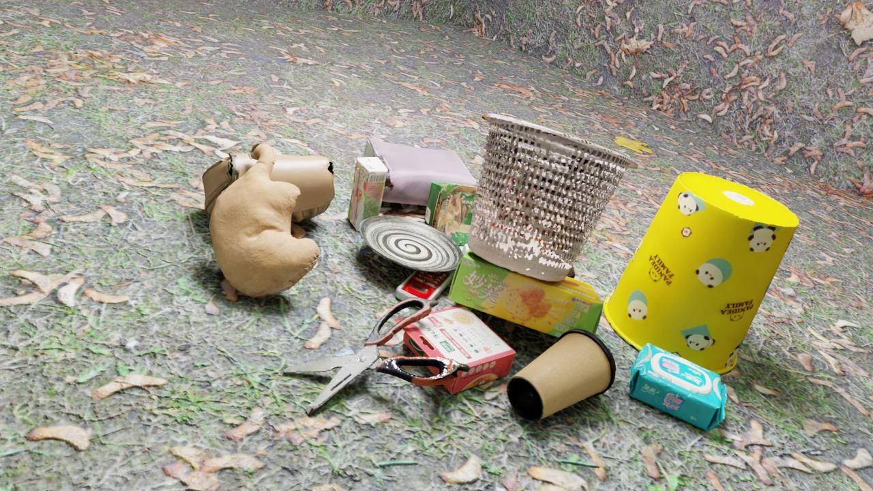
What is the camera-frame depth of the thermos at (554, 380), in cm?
80.5
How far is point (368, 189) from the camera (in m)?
1.067
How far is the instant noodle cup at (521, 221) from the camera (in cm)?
104.9
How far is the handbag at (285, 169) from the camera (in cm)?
99.9
